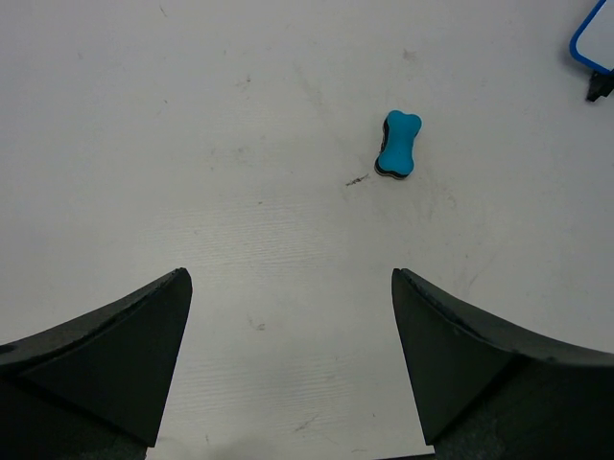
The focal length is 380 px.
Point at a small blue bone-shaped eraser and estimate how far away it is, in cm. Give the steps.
Pixel: (401, 126)
Edges: (392, 176), (405, 114)
Size in the image = sqrt((405 - 392)**2 + (176 - 114)**2) = 63 px
True size ~ 6.9 cm
Distance from the camera = focal length * true size / size in the image = 380 * 6.9 / 63 = 41.6 cm
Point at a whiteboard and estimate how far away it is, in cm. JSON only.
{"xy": [591, 47], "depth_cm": 45.3}
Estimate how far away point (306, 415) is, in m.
0.371
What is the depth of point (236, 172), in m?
0.409
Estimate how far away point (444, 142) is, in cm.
42.9
